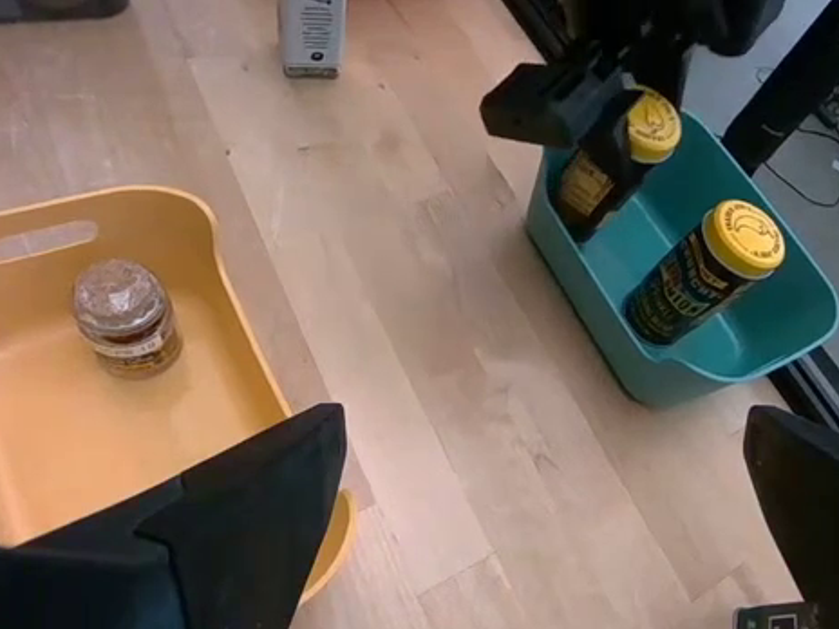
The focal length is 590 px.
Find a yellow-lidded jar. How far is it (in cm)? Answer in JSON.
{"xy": [729, 252], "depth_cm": 33.0}
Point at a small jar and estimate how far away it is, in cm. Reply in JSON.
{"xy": [122, 306], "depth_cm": 26.2}
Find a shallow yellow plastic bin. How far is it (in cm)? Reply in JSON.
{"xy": [46, 438], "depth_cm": 28.0}
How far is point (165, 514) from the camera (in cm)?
6.4
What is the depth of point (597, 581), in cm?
32.8
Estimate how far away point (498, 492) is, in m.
0.336
